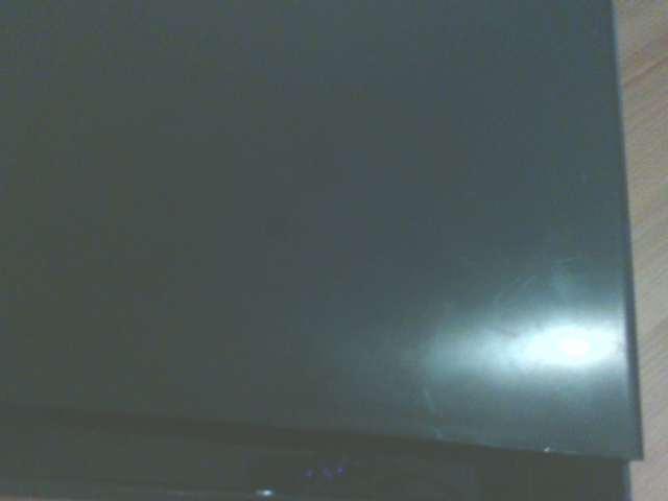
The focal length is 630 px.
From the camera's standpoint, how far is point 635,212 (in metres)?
0.329

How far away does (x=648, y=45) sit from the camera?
36.3 cm

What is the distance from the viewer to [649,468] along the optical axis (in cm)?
28.8

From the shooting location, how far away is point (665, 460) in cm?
29.0

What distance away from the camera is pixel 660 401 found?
29.9 cm

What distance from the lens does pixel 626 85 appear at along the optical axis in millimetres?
353

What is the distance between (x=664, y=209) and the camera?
0.331 m

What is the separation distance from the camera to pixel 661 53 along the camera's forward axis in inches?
14.28
